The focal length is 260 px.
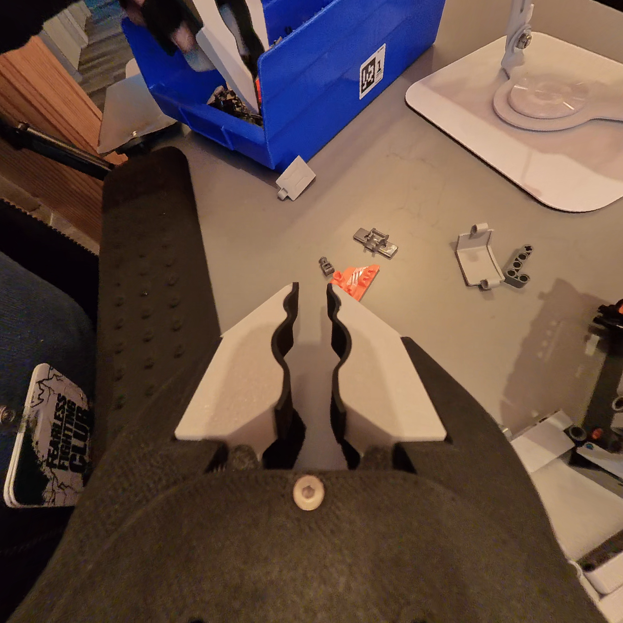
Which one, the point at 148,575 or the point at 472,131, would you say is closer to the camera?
the point at 148,575

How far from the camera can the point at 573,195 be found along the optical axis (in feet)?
0.67

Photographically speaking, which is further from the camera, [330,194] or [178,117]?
[178,117]

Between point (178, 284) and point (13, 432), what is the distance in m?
0.13

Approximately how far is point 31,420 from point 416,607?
193mm

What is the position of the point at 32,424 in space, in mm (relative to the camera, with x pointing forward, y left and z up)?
(140, 147, -60)

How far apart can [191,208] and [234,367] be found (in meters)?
0.25

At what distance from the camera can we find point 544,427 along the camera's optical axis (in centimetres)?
14.6

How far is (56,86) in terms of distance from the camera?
465mm

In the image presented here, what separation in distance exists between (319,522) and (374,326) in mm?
66

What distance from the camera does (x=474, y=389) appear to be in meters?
0.17

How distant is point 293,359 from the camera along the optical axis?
196mm

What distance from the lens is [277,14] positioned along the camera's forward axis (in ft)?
1.15

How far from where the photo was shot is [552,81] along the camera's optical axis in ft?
0.80

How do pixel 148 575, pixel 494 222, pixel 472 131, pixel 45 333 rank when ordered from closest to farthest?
pixel 148 575, pixel 45 333, pixel 494 222, pixel 472 131

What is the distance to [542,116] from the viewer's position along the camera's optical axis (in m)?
0.23

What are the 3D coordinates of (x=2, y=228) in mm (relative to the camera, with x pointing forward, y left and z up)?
(246, 287, 77)

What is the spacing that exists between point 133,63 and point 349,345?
2.188 ft

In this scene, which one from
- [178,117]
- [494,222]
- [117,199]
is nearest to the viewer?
[494,222]

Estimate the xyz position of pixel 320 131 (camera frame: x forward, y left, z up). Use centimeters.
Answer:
(26.5, -0.9, 18.1)

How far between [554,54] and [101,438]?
0.53 metres

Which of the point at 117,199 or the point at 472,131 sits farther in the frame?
the point at 117,199

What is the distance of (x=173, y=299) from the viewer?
0.21 metres
